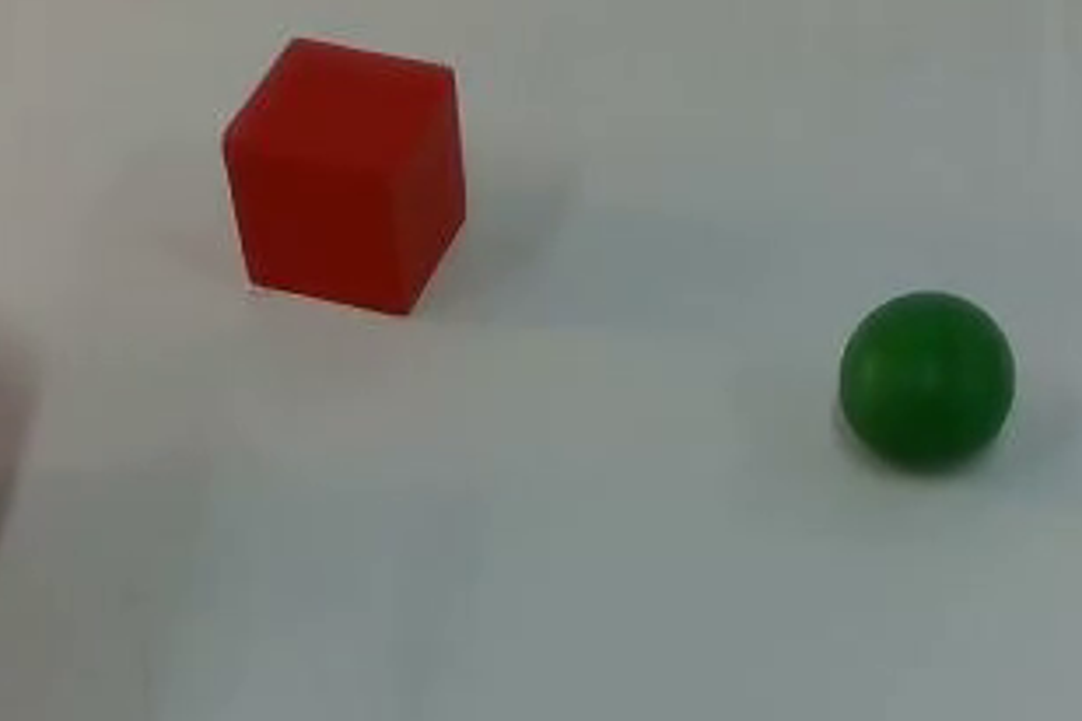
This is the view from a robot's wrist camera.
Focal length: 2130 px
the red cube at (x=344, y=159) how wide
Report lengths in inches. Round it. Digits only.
3
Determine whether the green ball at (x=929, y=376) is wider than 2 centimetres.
yes
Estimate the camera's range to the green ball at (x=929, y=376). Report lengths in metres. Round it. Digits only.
0.51
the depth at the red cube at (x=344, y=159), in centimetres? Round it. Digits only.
55
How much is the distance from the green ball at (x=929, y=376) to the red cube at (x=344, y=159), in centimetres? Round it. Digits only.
16
